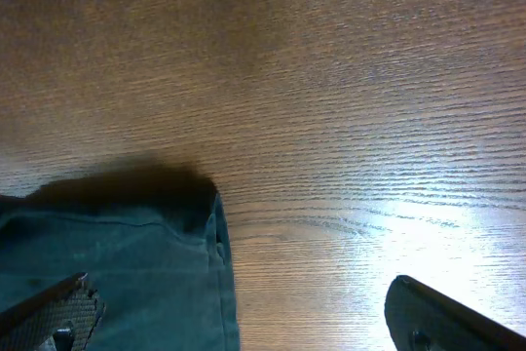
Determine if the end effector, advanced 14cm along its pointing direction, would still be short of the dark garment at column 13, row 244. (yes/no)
No.
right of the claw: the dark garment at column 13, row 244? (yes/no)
No.
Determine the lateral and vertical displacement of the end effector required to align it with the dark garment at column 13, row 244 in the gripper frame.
16.4cm left, then 6.8cm down.
